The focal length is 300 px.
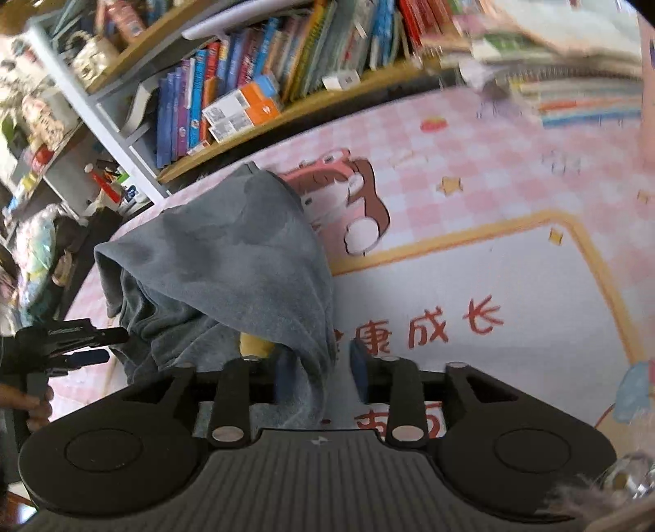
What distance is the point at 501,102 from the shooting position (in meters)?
0.311

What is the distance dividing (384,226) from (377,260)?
38 millimetres

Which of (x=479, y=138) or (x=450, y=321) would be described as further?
(x=479, y=138)

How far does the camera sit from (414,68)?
402 millimetres

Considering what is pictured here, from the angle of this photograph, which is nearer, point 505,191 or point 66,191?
point 505,191

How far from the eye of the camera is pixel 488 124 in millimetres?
294

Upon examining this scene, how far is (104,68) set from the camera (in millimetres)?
393

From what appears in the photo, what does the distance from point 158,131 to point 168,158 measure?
7.6 centimetres

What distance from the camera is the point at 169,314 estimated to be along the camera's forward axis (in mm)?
277

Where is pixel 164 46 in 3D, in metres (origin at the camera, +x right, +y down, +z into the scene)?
(-0.322, -0.484, 0.458)

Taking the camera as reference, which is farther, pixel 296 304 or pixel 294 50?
pixel 294 50

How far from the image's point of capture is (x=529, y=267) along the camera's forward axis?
0.174 meters

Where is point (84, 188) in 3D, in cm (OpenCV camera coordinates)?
(-78.2, -28.7, 78.7)

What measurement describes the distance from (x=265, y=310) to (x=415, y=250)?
0.129 meters

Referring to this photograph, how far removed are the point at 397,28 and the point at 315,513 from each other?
0.606m

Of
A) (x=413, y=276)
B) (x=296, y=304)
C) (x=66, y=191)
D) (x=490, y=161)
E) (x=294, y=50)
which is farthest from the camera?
(x=66, y=191)

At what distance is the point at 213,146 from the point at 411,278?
1.698ft

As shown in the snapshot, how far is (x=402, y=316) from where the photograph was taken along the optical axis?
19.9 centimetres

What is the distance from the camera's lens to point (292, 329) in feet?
0.508

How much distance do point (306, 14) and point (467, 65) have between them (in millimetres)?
294

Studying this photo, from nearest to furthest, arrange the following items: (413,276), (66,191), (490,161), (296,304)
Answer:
1. (296,304)
2. (413,276)
3. (490,161)
4. (66,191)

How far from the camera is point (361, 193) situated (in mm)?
306

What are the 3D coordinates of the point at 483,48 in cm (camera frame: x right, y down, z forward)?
(19.7, -26.6, 24.7)
